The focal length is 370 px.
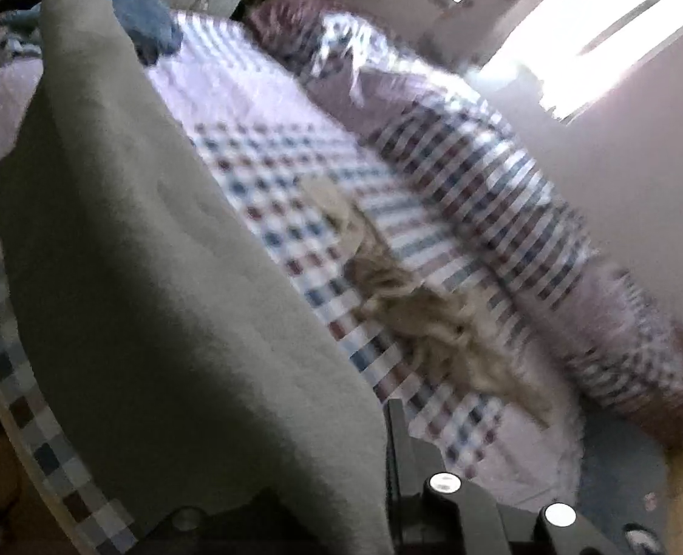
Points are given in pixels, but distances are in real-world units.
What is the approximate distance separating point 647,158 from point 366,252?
1196mm

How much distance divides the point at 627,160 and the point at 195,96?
1362 mm

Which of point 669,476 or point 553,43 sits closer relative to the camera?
point 669,476

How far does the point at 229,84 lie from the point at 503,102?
1.025m

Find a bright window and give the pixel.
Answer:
(591, 10)

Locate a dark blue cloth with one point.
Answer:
[147,22]

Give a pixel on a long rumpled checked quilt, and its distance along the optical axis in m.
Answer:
(499,186), 0.873 m

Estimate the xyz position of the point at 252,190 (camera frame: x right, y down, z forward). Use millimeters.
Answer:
(-136, -134, 549)

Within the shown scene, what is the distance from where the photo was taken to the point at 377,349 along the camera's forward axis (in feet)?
1.688

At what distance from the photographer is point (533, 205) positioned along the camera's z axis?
876mm

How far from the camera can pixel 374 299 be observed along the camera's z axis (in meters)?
0.538

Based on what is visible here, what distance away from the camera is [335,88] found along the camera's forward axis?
0.916 meters

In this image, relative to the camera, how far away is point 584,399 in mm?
920

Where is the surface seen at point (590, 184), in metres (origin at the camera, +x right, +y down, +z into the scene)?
(0.897, -0.369, 1.121)

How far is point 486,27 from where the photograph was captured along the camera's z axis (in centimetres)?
108.6

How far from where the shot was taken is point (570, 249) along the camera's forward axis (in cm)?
86.1

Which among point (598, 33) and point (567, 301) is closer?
point (567, 301)

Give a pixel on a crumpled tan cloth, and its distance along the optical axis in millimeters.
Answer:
(426,313), 532 millimeters

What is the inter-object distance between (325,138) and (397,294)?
0.447m

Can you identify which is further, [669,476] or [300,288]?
[669,476]

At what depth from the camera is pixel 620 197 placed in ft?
3.492

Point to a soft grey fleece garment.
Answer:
(166, 258)
